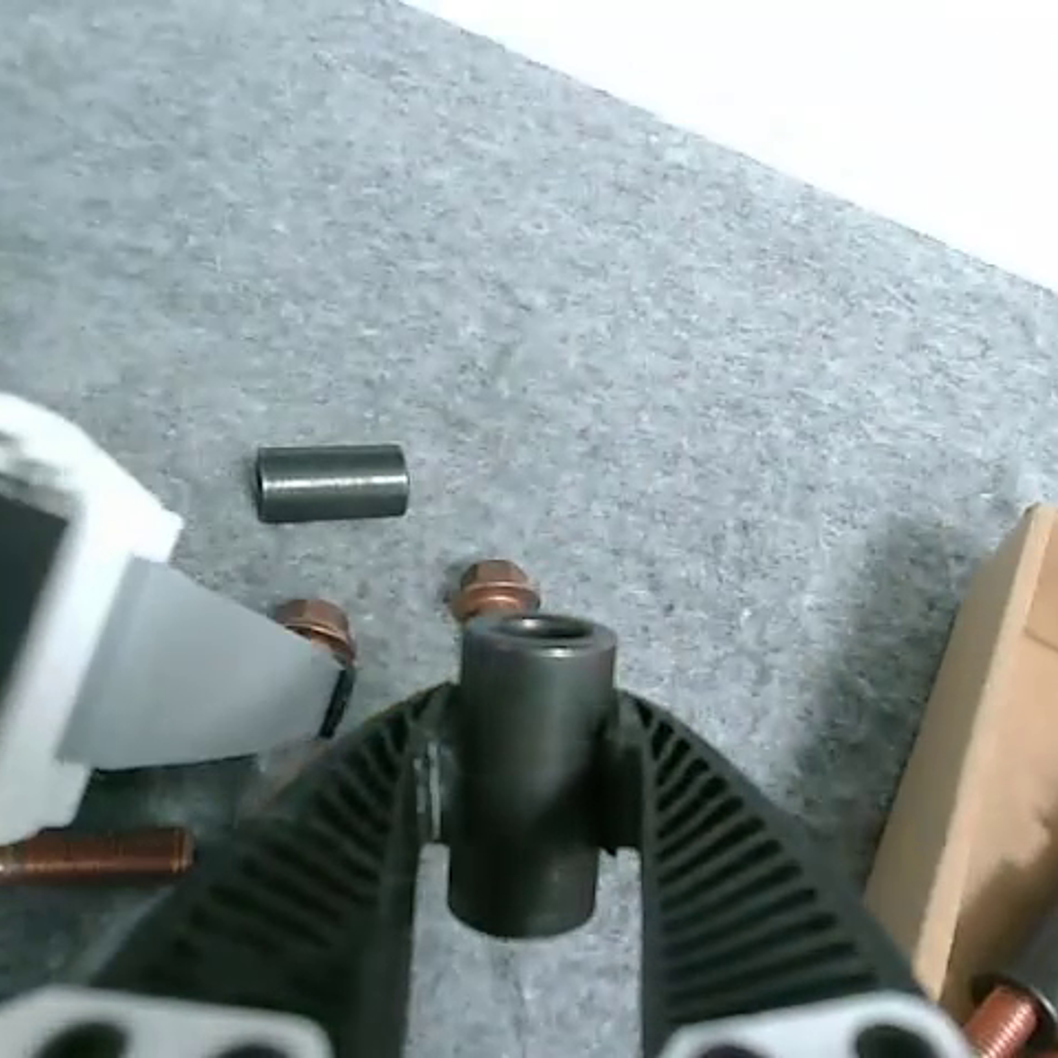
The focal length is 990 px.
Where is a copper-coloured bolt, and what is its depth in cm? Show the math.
Position in the image: (497, 585)
Edges: (452, 595), (530, 581)
Size in pixels = √((530 − 452)² + (595 − 581)²) = 79 px
Real size ≈ 1.8 cm
Distance = focal length × real size / size in pixels = 990 × 1.8 / 79 = 22.6 cm
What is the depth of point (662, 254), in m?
0.36
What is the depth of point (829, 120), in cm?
40.9
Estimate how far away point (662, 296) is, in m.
0.34
